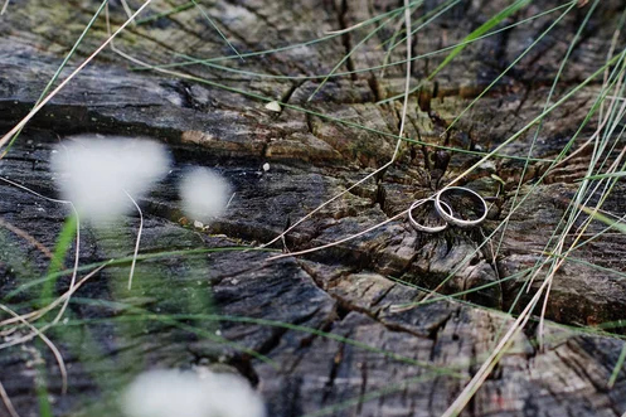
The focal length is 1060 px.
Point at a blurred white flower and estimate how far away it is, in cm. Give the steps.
Position in the image: (194, 406)
Endpoints: (124, 398), (265, 412)
Apparent size = sqrt((265 - 124)**2 + (412 - 398)**2) = 142 px
True size ~ 4.5 cm
Distance = focal length * true size / apparent size = 1060 * 4.5 / 142 = 33.6 cm
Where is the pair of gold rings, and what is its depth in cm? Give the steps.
Position in the image: (449, 211)
Endpoints: (407, 217), (488, 205)
Apparent size = sqrt((488 - 407)**2 + (217 - 205)**2) = 82 px
True size ~ 3.1 cm
Distance = focal length * true size / apparent size = 1060 * 3.1 / 82 = 40.1 cm
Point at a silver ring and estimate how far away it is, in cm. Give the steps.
Position in the image: (450, 212)
Endpoints: (433, 202), (486, 214)
Apparent size = sqrt((486 - 433)**2 + (214 - 202)**2) = 54 px
True size ~ 2.1 cm
Distance = focal length * true size / apparent size = 1060 * 2.1 / 54 = 41.2 cm
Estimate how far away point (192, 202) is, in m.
0.41
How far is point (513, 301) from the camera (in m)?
0.39
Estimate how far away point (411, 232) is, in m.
0.41
